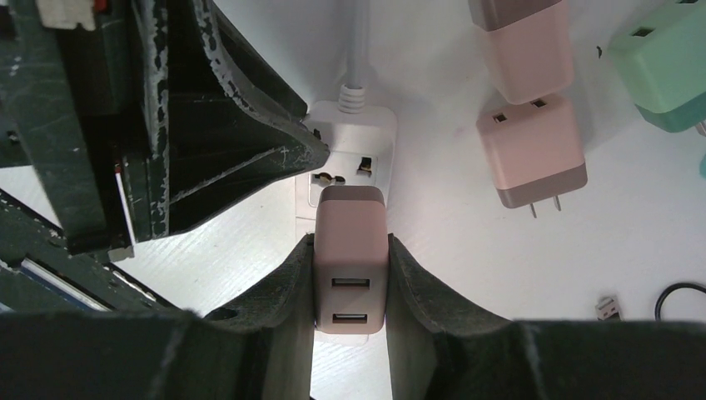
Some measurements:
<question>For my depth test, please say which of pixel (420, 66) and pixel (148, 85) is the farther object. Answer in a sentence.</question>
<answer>That would be pixel (420, 66).</answer>
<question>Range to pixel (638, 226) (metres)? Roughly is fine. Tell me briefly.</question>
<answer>Maybe 0.21 m.</answer>
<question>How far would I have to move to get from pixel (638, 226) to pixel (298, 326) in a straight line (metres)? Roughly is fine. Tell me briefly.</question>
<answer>~0.22 m</answer>
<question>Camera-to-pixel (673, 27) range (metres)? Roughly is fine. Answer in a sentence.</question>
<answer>I'd estimate 0.14 m.</answer>
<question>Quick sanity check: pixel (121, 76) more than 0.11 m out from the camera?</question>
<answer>no</answer>
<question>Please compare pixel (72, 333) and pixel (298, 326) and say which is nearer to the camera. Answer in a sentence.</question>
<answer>Pixel (72, 333) is closest.</answer>
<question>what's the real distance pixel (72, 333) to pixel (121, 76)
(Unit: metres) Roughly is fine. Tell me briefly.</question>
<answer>Just about 0.07 m.</answer>
